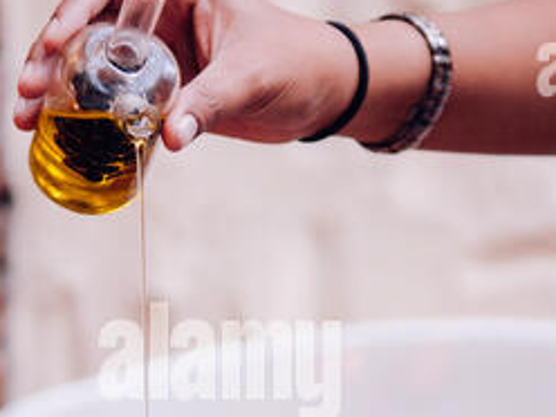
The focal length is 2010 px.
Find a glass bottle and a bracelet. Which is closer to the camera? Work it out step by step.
Glass bottle: pixel (113, 88), depth ≈ 77.2 cm
Bracelet: pixel (431, 93), depth ≈ 97.6 cm
Comparison: 77.2 < 97.6
Closer to the camera: glass bottle
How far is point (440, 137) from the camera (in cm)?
101.6
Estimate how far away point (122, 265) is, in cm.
145.3
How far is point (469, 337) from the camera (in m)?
1.159
